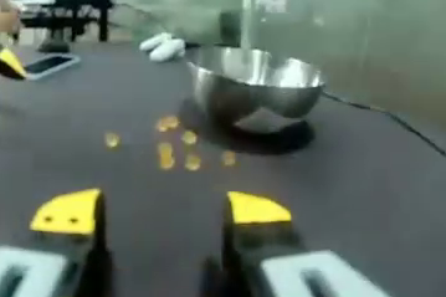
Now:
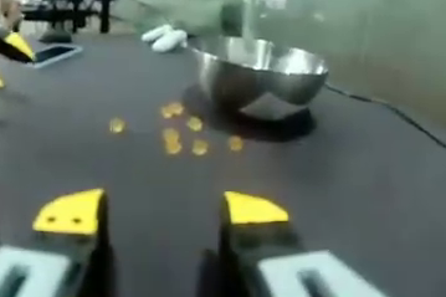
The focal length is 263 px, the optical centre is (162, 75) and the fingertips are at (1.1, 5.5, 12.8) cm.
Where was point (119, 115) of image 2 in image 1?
[115, 129]
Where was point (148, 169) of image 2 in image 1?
[144, 181]
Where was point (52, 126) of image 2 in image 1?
[48, 139]
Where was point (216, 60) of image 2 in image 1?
[211, 74]
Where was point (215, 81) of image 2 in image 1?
[210, 95]
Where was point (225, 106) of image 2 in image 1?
[220, 119]
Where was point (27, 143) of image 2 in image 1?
[24, 154]
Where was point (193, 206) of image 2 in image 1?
[190, 217]
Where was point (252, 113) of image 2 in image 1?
[247, 127]
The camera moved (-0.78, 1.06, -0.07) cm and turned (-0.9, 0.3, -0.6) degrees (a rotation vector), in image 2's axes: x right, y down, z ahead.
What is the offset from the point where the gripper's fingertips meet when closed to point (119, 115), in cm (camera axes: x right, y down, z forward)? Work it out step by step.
Same point in image 1: (115, 129)
Lens distortion: small
With the camera's turn undone = (115, 129) rotated by (0.9, -0.3, 0.6) degrees = (113, 124)
Disparity in y = 124 - 115 = 9 px, too small to triangulate
Depth by eye: about 31.8 cm
Right of the camera = (x - centre x) * depth / focal length = (119 - 162) * 31.8 / 263 = -5.2 cm
Down from the camera = (y - centre y) * depth / focal length = (115 - 75) * 31.8 / 263 = 4.8 cm
From the fingertips = (right, down, depth) - fingertips = (-5.2, 4.8, 31.8) - (1.1, 5.5, 12.8) = (-6.3, -0.7, 19.0) cm
Would the fingertips close on that exact spot? no
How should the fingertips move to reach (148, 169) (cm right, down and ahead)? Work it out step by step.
Same point in image 1: (144, 181)
Lens distortion: too large to triangulate
Depth by eye: about 22.4 cm
Right of the camera: about -1.3 cm
Down from the camera: about 8.4 cm
From the fingertips = (right, down, depth) - fingertips = (-1.3, 8.4, 22.4) - (1.1, 5.5, 12.8) = (-2.4, 2.9, 9.6) cm
Would the fingertips close on that exact spot? no
